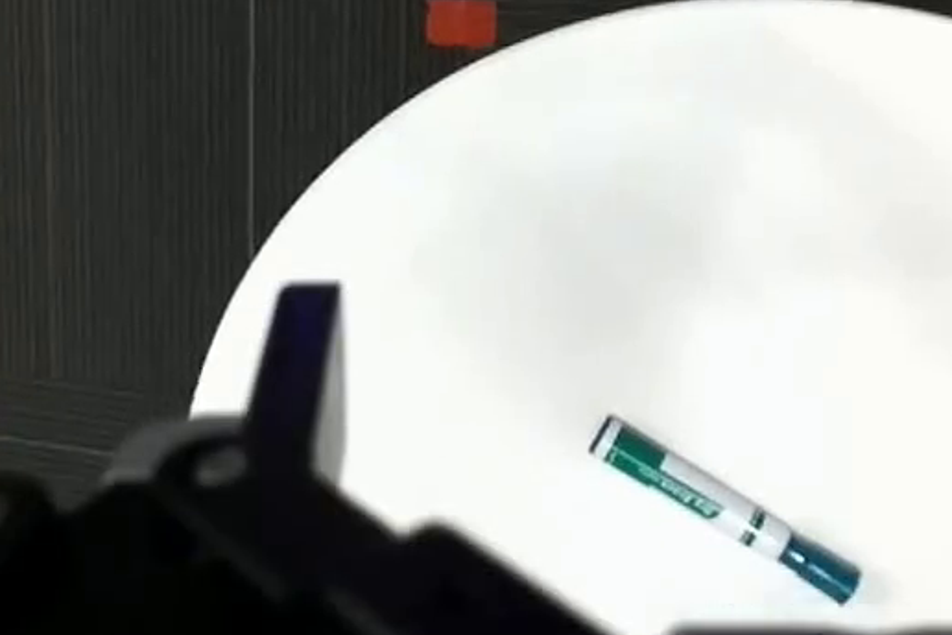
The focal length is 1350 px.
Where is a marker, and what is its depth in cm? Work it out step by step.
Position in the image: (624, 449)
Edges: (598, 432), (855, 591)
Span in pixels = sqrt((855 - 598)**2 + (591 - 432)**2) = 302 px
Actual span ~ 13.6 cm
Distance = focal length * actual span / span in pixels = 1350 * 13.6 / 302 = 60.8 cm
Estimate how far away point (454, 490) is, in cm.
66.3
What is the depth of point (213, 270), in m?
1.41
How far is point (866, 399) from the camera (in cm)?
60.3
